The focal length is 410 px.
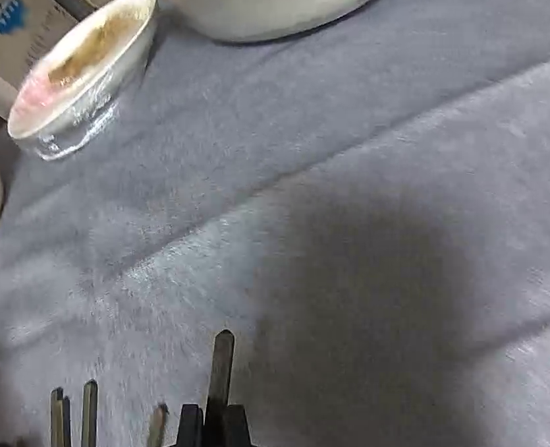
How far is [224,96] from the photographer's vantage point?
0.258m

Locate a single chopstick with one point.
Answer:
[220, 365]

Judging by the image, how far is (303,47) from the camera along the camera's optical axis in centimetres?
25.4

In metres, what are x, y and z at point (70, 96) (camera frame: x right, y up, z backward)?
(-0.169, 0.118, -0.309)

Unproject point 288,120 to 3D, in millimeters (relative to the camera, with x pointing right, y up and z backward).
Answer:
(9, 58, -224)

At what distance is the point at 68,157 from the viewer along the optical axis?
0.313 m

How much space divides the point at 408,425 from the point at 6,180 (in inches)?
16.49

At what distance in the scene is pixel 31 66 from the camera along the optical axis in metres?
1.482

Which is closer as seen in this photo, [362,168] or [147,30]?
[362,168]

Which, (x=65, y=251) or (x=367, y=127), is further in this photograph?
(x=65, y=251)

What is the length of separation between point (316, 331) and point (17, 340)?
0.211 metres

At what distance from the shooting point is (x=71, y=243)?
9.91 inches

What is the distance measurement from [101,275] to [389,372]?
0.171 metres

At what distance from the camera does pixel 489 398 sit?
12.1 cm

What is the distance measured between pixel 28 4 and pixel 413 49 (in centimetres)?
220.8

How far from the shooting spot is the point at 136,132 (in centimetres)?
28.2

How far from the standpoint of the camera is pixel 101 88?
0.965 feet

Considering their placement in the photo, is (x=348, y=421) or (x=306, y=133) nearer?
(x=348, y=421)
